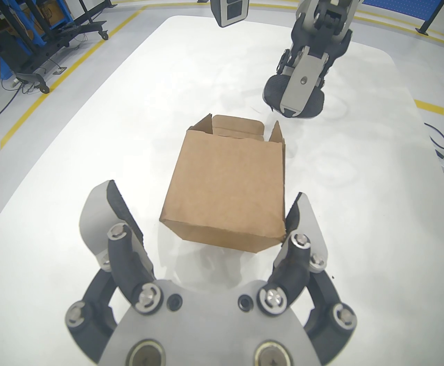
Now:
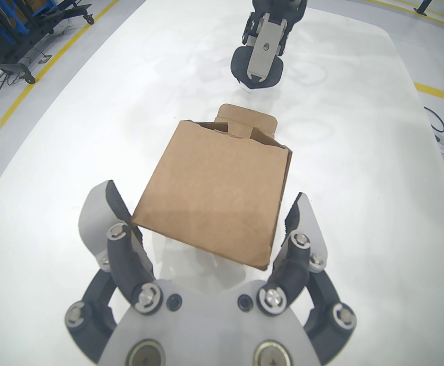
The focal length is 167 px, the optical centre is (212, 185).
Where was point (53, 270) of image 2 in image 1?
[59, 273]
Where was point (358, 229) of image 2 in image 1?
[361, 244]
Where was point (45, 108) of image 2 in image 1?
[57, 116]
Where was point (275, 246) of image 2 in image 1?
hidden
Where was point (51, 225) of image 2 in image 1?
[60, 228]
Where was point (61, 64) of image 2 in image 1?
[76, 76]
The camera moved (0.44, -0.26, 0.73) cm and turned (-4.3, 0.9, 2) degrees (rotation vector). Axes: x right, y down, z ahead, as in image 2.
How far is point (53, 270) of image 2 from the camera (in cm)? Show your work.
Match in image 1: (59, 273)
Lens distortion: too large to triangulate
Depth ~ 15.5 cm
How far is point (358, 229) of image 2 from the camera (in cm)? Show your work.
Match in image 1: (361, 244)
Lens distortion: too large to triangulate
Depth ~ 16.8 cm
